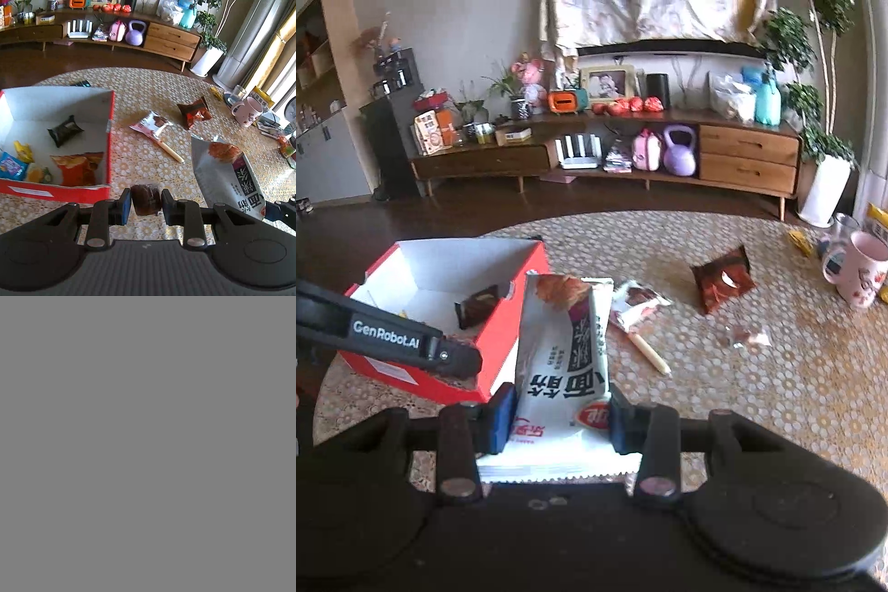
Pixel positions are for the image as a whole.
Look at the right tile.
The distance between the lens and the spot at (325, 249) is 2.06 metres.
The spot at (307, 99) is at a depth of 2.24 metres.
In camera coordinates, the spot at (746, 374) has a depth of 0.37 metres.
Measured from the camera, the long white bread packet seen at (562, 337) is 0.15 metres away.
